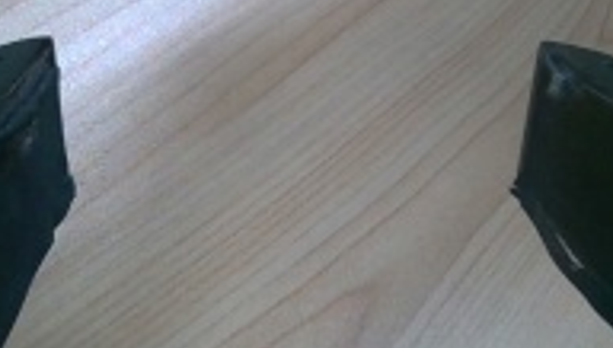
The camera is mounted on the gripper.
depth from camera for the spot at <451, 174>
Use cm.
It's roughly 20.0 cm from the lens.
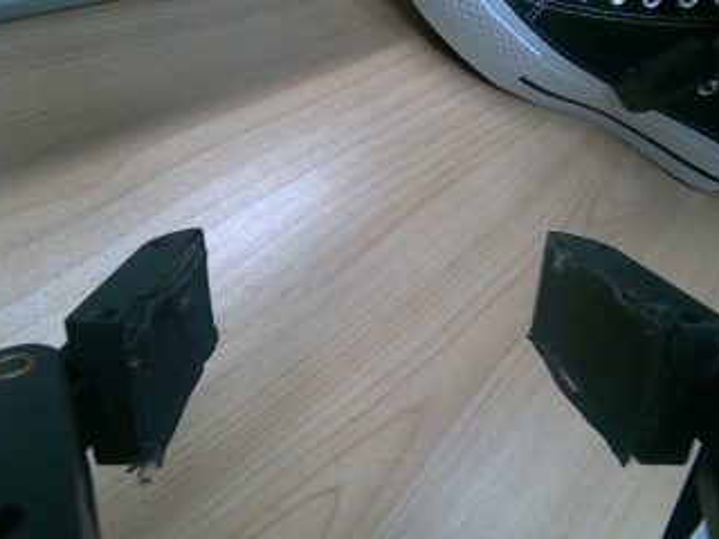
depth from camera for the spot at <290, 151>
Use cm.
It's roughly 19.2 cm from the lens.
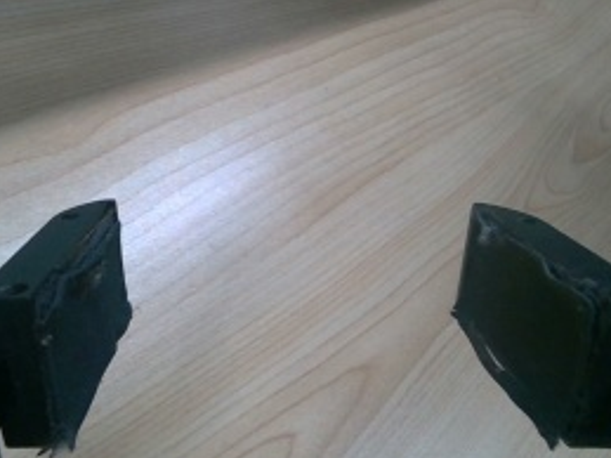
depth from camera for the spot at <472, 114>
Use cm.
It's roughly 29.4 cm from the lens.
